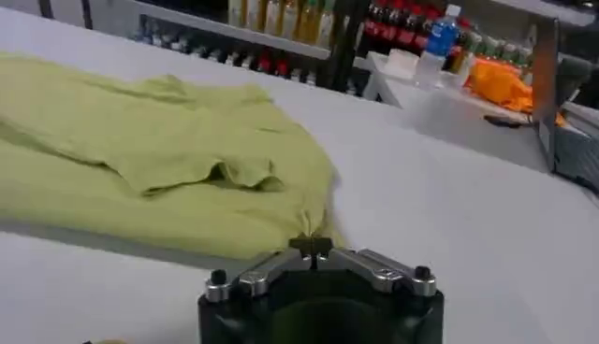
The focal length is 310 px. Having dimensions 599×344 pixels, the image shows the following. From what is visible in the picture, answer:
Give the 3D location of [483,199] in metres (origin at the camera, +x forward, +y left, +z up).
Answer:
(0.409, -0.240, -0.029)

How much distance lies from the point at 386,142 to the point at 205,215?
1.060 feet

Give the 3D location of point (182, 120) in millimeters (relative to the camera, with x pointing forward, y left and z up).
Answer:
(382, 149, 71)

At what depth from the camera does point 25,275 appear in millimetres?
191

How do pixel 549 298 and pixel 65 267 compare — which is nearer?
pixel 65 267

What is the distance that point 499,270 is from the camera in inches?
11.79

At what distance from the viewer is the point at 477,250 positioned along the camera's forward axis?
31.8 centimetres

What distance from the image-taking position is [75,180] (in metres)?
0.27

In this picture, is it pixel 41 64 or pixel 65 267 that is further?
pixel 41 64

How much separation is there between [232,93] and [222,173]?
0.672 ft

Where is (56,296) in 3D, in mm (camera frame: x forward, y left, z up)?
(185, 149, -72)

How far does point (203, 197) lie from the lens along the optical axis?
0.923 feet

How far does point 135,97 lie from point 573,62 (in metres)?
1.63

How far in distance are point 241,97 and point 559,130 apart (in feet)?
2.55

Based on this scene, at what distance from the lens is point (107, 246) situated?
0.725ft

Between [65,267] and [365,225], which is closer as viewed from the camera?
[65,267]

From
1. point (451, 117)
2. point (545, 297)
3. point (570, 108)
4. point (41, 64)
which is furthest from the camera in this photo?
point (570, 108)

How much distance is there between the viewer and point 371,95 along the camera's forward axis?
116.3 centimetres

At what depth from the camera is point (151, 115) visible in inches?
14.81

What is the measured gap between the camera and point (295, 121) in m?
0.46

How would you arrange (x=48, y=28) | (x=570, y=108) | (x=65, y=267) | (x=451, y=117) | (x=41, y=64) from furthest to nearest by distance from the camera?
(x=570, y=108) → (x=451, y=117) → (x=48, y=28) → (x=41, y=64) → (x=65, y=267)

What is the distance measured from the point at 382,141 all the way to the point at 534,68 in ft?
1.74

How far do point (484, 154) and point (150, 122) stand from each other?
0.54m
